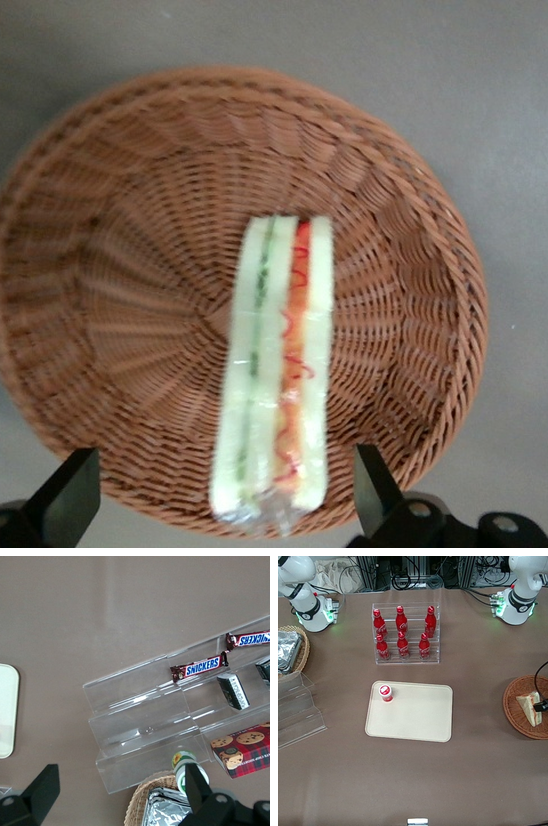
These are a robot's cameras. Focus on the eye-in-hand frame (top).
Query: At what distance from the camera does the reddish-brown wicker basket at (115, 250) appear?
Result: 28.8 centimeters
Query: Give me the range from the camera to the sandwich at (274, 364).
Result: 21.3 centimeters
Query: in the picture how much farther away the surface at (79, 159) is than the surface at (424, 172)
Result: 3.2 centimeters
